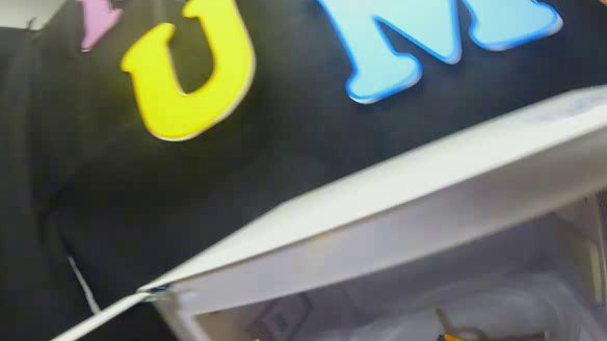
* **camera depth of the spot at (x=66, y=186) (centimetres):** 70.5
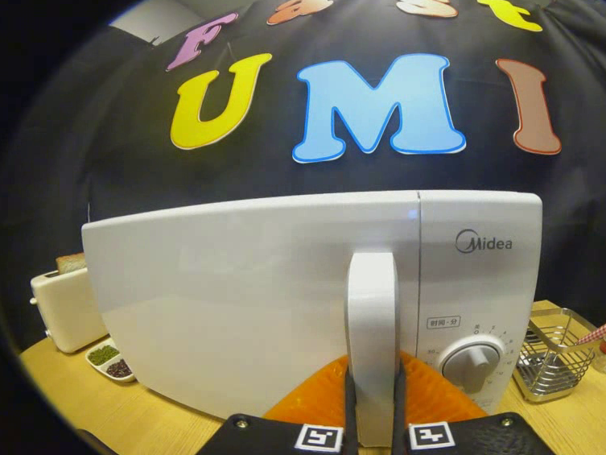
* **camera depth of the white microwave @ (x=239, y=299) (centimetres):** 14.3
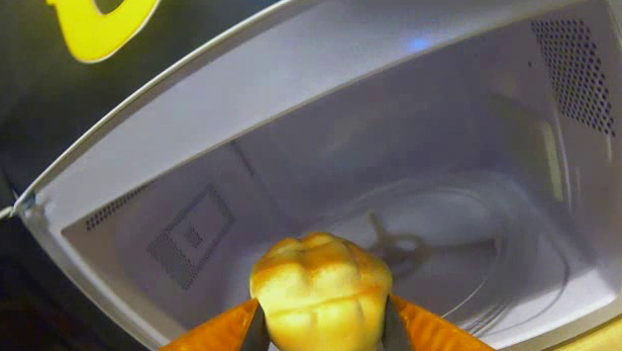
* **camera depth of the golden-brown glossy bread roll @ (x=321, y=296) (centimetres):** 12.1
